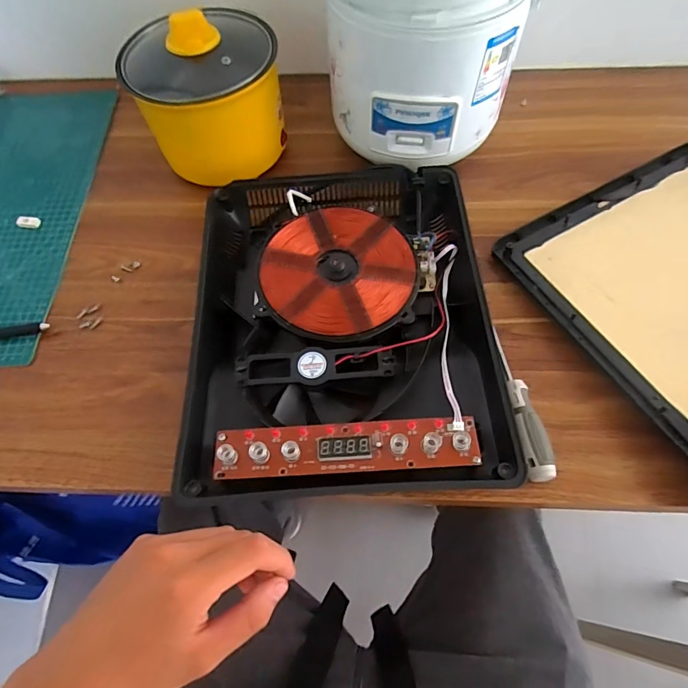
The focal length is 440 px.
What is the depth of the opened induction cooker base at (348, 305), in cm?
44.1
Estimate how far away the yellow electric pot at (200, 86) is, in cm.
51.8
